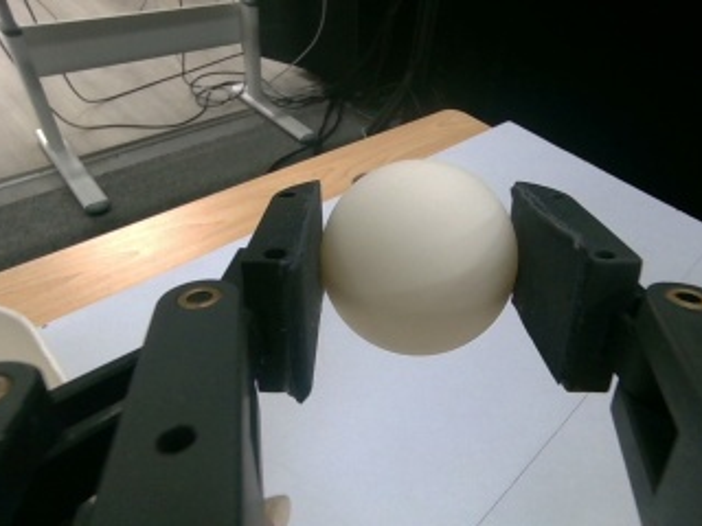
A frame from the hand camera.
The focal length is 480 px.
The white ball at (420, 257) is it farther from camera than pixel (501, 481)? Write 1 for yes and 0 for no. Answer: 0
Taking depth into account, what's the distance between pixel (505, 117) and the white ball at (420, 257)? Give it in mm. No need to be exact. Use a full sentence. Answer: The actual distance between pixel (505, 117) and the white ball at (420, 257) is close to 1604 mm.
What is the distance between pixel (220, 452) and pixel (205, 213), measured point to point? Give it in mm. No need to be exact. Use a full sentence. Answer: Measured point to point, pixel (220, 452) and pixel (205, 213) are 479 mm apart.
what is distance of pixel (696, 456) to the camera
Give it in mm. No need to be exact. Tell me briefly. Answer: Measured from the camera, pixel (696, 456) is 54 mm away.
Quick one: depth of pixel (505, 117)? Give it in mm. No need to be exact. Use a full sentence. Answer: Seen from the camera, pixel (505, 117) lies at a depth of 1544 mm.
